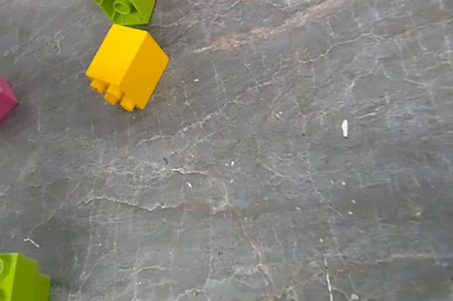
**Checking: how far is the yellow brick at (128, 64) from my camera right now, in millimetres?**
about 282mm

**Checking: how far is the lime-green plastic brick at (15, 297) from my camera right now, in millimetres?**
about 232mm

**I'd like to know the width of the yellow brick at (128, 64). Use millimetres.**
about 43mm

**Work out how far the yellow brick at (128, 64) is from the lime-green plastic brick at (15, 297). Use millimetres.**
about 137mm

